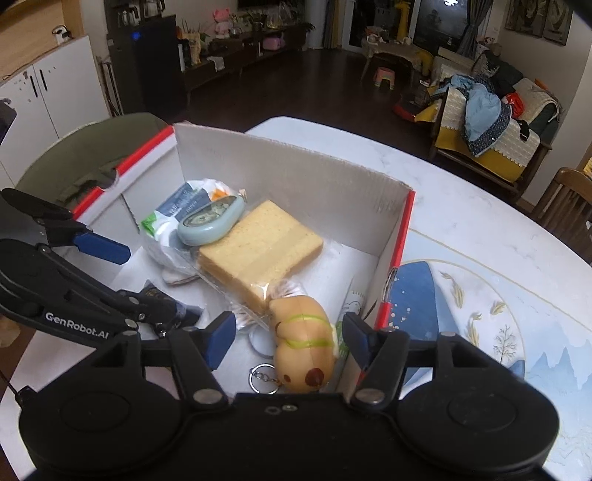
Tell me if the spot at pixel (x=303, y=94) is farther away than the spot at pixel (x=466, y=323). Yes or no? Answer: Yes.
What distance separates the spot at pixel (x=172, y=319) from the camera (centimeters)? Answer: 17.8 centimetres.
Along the viewing direction, how far away is the spot at pixel (x=199, y=86) (centimeters)? Answer: 220.2 centimetres.
Distance of the spot at pixel (x=213, y=64) from the lens (centimeters)? Answer: 197.3 centimetres.
Please compute the straight-line distance between the spot at pixel (x=466, y=323) and the spot at pixel (x=289, y=357). (in centimeters) Answer: 21.9 centimetres.
